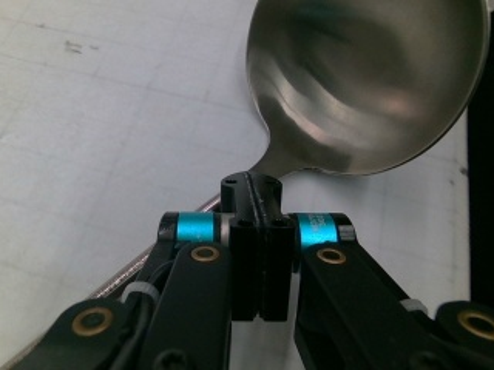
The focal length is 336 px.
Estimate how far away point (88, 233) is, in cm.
11.0
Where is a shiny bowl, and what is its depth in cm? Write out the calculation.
Location: (369, 79)
Edges: (251, 89), (473, 89)
Apparent size = 473 - 251 = 222 px
Physical size ~ 6.2 cm
Distance from the camera = focal length * physical size / apparent size = 336 * 6.2 / 222 = 9.4 cm
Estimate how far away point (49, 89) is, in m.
0.133
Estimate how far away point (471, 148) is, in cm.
12.3
